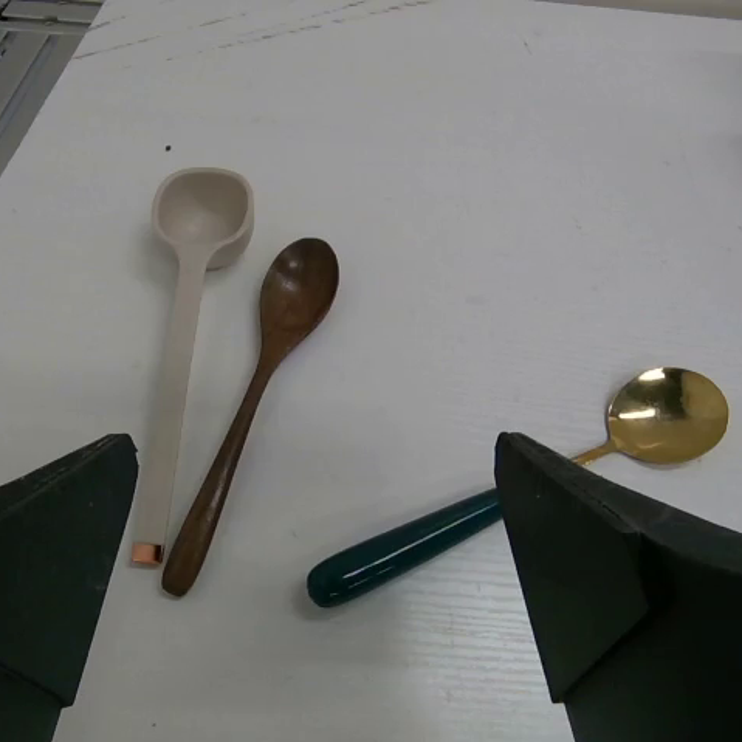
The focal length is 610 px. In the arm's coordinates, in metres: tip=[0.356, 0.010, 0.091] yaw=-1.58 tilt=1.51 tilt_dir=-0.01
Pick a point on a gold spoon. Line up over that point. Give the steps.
Gold spoon: pixel (668, 414)
Going straight down, the gripper lands at: (308, 559)
Gap right in the picture ≈ 0.147 m
Gap up in the picture ≈ 0.058 m
Picture right, in the arm's axes = (cos(yaw), sin(yaw)) = (cos(-1.58), sin(-1.58)) = (-0.009, -1.000)
Picture up, in the arm's axes = (-sin(yaw), cos(yaw)) = (1.000, -0.009)
Move = gap right × picture right + gap up × picture up = 0.147 × (-0.009, -1.000) + 0.058 × (1.000, -0.009) = (0.057, -0.148) m
Goal = tip + move = (0.356, 0.010) + (0.057, -0.148) = (0.413, -0.138) m
Distance to move = √(0.057² + (-0.148)²) = 0.159 m
Lined up before moving (within 0.02 m)? 0.159 ≥ 0.02, so no
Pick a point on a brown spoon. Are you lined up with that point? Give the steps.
Brown spoon: pixel (304, 274)
Going straight down, the gripper lands at: (308, 559)
Gap right in the picture ≈ -0.004 m
Gap up in the picture ≈ 0.121 m
Picture right, in the arm's axes = (cos(yaw), sin(yaw)) = (cos(-1.58), sin(-1.58)) = (-0.009, -1.000)
Picture up, in the arm's axes = (-sin(yaw), cos(yaw)) = (1.000, -0.009)
Move = gap right × picture right + gap up × picture up = -0.004 × (-0.009, -1.000) + 0.121 × (1.000, -0.009) = (0.121, 0.003) m
Goal = tip + move = (0.356, 0.010) + (0.121, 0.003) = (0.477, 0.013) m
Distance to move = √(0.121² + 0.003²) = 0.121 m
Lined up (within 0.02 m)? 0.121 ≥ 0.02, so no
